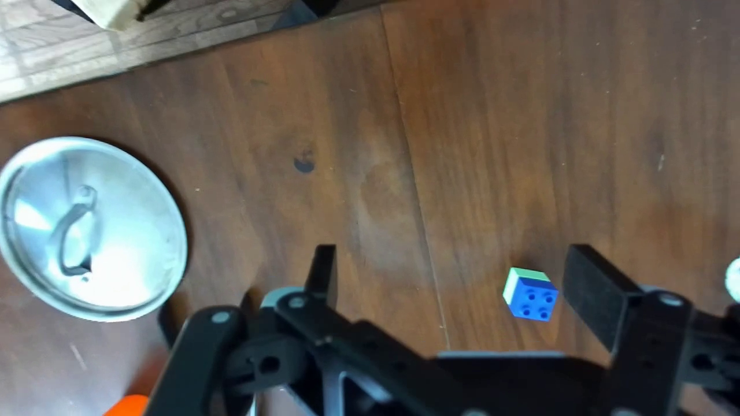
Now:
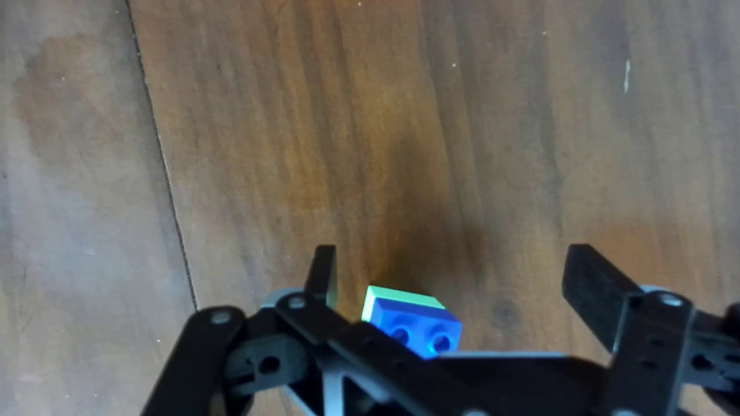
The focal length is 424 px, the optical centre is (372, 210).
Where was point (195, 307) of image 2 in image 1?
[433, 275]
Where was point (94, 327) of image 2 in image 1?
[392, 283]
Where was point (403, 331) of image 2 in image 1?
[533, 294]
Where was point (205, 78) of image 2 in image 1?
[441, 178]
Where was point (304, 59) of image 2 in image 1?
[487, 167]
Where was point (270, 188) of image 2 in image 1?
[468, 225]
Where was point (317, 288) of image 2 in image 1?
on the gripper
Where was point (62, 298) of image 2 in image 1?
[379, 271]
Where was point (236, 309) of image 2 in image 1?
on the gripper
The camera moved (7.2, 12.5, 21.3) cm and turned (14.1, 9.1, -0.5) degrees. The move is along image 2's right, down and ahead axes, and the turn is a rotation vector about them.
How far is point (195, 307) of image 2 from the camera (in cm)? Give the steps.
Match in image 1: (433, 275)
Lens distortion: small
With the camera's turn undone = (433, 275) rotated by (-14.1, -9.1, 0.5) degrees = (366, 388)
Disparity in x = 366 - 195 = 171 px
Pixels from centre = 366 - 372 = -6 px
Depth = (focal length × move right - pixels from centre × move ahead) / disparity = (424 × 7.2 - (-6) × 21.3) / 171 = (3052.8 - (-127.8)) / 171 = 3180.6 / 171 = 18.6 cm
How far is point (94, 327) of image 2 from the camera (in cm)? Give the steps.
Match in image 1: (392, 283)
Lens distortion: small
With the camera's turn undone = (392, 283) rotated by (-14.1, -9.1, 0.5) degrees = (322, 398)
Disparity in x = 322 - 94 = 228 px
Pixels from centre = 322 - 372 = -50 px
Depth = (focal length × move right - pixels from centre × move ahead) / disparity = (424 × 7.2 - (-50) × 21.3) / 228 = (3052.8 - (-1065)) / 228 = 4117.8 / 228 = 18.1 cm
